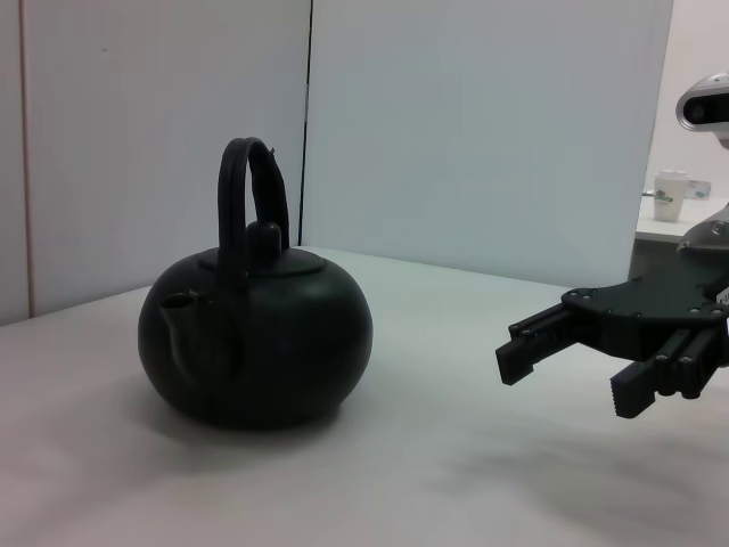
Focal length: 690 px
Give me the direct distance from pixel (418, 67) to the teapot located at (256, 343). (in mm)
529 mm
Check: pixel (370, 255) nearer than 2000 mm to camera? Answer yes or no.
yes
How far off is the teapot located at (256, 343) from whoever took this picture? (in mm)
349 mm
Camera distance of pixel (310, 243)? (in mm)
893 mm
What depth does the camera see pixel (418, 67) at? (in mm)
787 mm
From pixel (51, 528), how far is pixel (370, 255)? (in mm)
606 mm
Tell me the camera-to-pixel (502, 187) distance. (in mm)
777 mm
